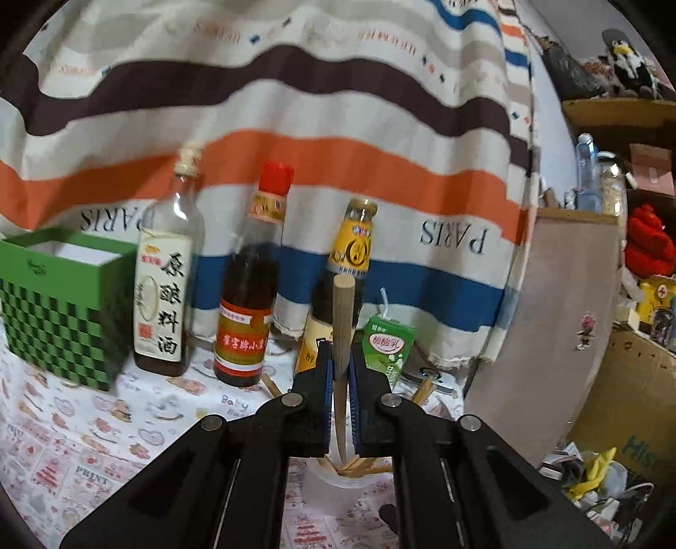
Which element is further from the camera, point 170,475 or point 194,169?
point 194,169

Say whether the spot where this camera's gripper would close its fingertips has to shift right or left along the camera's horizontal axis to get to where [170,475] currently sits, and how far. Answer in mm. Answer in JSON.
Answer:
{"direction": "left", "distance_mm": 44}

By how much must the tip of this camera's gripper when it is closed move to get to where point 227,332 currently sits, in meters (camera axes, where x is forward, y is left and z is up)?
(0.134, 0.120, -0.021)

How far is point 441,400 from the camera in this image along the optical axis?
1.223 ft

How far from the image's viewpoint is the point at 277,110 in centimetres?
25.4

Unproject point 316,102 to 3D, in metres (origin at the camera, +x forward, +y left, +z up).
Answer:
(0.276, 0.026, 0.230)

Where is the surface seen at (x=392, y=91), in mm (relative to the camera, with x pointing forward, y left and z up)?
(263, -72, 245)

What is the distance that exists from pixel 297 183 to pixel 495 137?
0.914 feet

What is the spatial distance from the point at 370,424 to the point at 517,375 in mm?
381

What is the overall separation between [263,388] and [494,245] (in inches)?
13.48

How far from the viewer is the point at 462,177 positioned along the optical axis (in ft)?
1.005

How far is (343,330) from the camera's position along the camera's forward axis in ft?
0.304

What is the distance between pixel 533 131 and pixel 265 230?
501 millimetres

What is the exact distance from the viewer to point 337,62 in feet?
0.844

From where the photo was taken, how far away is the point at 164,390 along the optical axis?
0.719 ft

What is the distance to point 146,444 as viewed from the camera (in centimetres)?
21.3

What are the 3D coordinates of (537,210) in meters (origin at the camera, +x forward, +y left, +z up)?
(0.321, -0.331, 0.117)

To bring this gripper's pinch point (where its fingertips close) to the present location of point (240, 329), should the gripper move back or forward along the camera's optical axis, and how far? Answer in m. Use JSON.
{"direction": "forward", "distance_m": 0.132}

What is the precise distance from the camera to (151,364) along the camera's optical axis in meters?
0.232

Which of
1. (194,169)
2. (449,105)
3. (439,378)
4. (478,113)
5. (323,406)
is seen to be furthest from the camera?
(439,378)

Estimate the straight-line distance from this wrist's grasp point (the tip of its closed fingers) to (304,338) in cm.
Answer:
19.1

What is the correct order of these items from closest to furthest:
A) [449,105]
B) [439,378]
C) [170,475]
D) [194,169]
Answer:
[170,475]
[194,169]
[449,105]
[439,378]

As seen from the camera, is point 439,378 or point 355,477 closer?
point 355,477

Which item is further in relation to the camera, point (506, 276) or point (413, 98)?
point (506, 276)

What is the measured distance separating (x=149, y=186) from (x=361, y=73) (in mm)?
313

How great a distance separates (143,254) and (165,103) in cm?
18.5

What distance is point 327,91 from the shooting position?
27.0 cm
